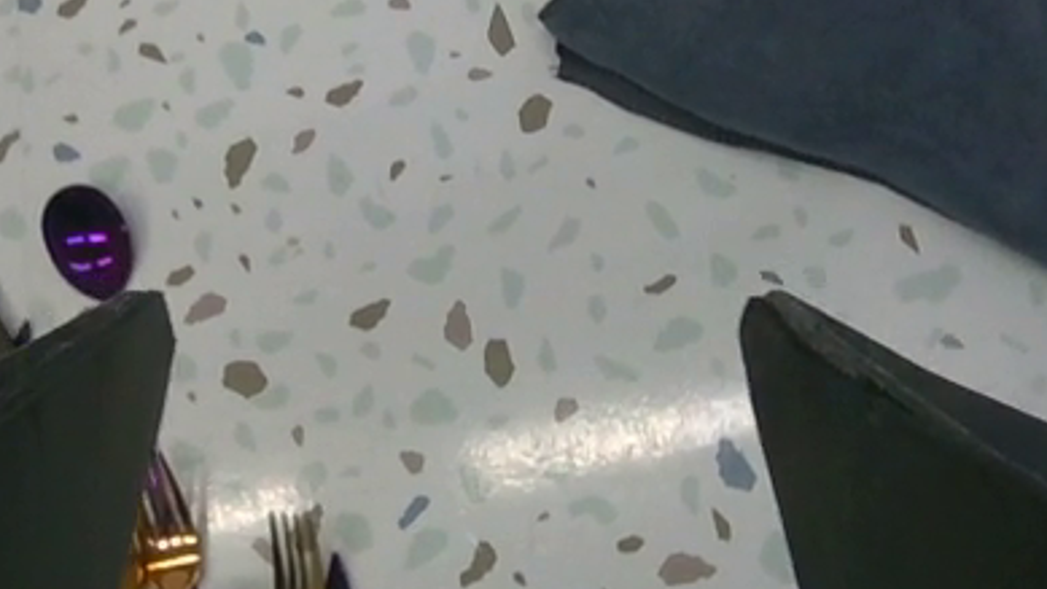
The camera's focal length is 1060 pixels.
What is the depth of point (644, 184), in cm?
45.6
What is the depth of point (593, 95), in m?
0.473
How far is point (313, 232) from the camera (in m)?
0.478
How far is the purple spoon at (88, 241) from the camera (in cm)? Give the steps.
Physical size ≈ 3.7 cm
Opposite edges: (51, 261), (126, 223)
Apparent size = √((126 − 51)² + (261 − 223)²) = 84 px
Depth = focal length × physical size / apparent size = 1060 × 3.7 / 84 = 46.7 cm
